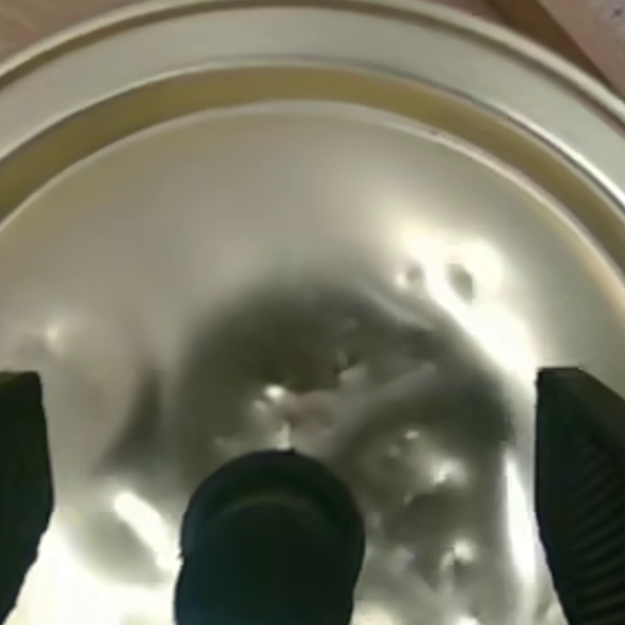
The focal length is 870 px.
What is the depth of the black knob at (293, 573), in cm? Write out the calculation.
Physical size ≈ 2.4 cm
Edge pixels: (181, 563), (358, 580)
Size in pixels = sqrt((358 - 181)^2 + (580 - 563)^2) = 178 px
Depth = focal length * physical size / size in pixels = 870 * 2.4 / 178 = 11.7 cm
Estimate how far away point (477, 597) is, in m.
0.134
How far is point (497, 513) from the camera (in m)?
0.135
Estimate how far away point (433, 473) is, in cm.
13.4
